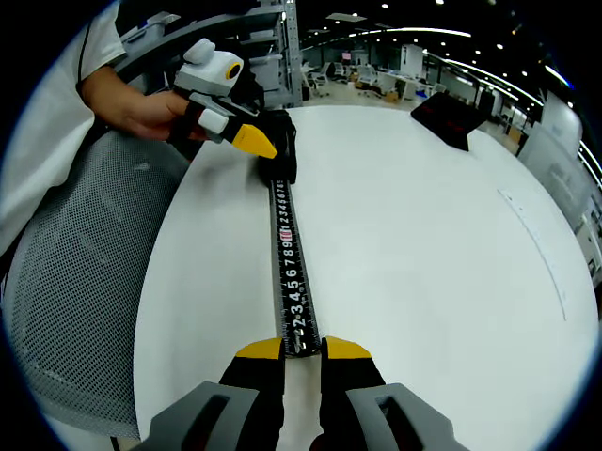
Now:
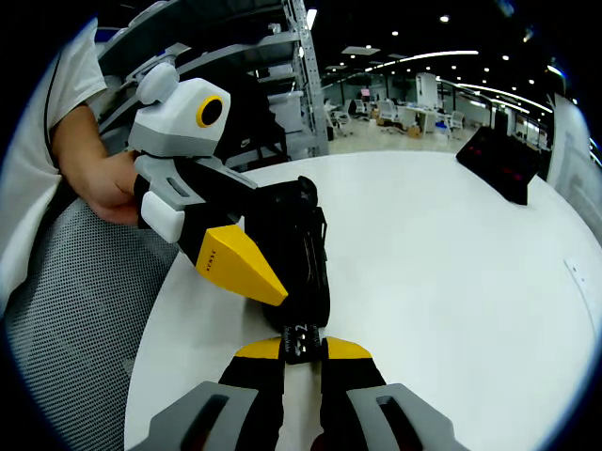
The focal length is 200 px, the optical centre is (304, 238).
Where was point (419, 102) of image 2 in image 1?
[402, 71]
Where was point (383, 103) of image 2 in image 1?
[363, 68]
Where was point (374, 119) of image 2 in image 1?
[353, 82]
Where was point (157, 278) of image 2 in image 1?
[168, 193]
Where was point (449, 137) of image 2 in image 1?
hidden
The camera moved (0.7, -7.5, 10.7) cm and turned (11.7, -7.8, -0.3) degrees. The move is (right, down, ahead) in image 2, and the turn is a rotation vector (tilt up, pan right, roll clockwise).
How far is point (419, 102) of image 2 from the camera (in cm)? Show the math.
Match in image 1: (402, 71)
Lens distortion: too large to triangulate
Depth by eye ≈ 374.8 cm
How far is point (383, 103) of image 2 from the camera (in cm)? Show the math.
Match in image 1: (363, 68)
Lens distortion: too large to triangulate
Depth by eye ≈ 375.1 cm
